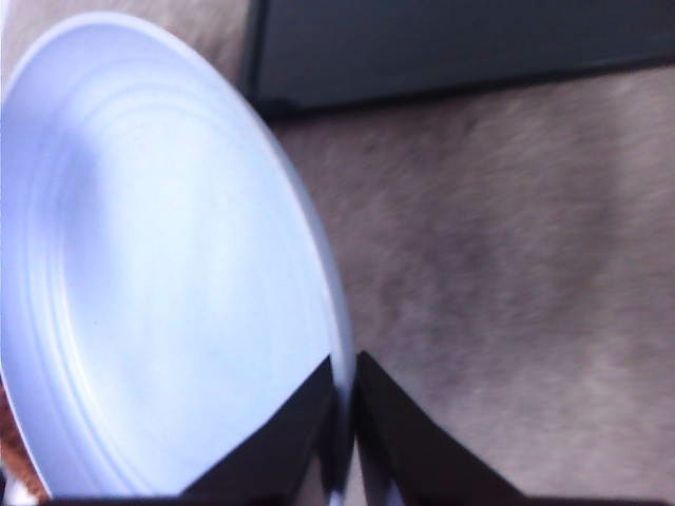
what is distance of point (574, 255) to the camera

Roughly 7.0 inches.

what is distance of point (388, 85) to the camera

Roughly 9.3 inches.

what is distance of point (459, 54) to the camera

Roughly 8.5 inches.

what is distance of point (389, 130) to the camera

Roughly 9.4 inches.

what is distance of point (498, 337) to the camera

Roughly 7.5 inches.

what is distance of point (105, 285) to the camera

Roughly 7.9 inches.

